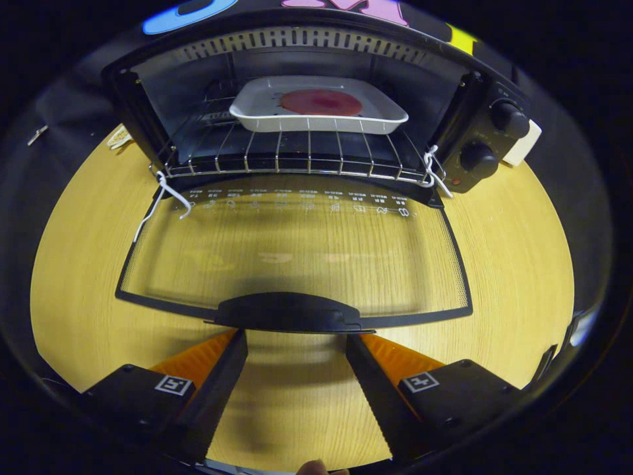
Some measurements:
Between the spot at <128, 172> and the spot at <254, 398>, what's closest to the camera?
The spot at <254, 398> is the nearer one.
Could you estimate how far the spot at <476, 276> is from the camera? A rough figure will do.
The spot at <476, 276> sits about 18 centimetres away.
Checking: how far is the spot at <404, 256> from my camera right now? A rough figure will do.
About 18 centimetres.
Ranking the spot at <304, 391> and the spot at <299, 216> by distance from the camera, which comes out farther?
Farther: the spot at <299, 216>
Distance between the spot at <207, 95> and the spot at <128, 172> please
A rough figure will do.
About 17 centimetres.
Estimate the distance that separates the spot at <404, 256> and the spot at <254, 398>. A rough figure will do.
Around 19 centimetres, point to point.
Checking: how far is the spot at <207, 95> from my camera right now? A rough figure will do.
The camera is 20 centimetres from the spot at <207, 95>.
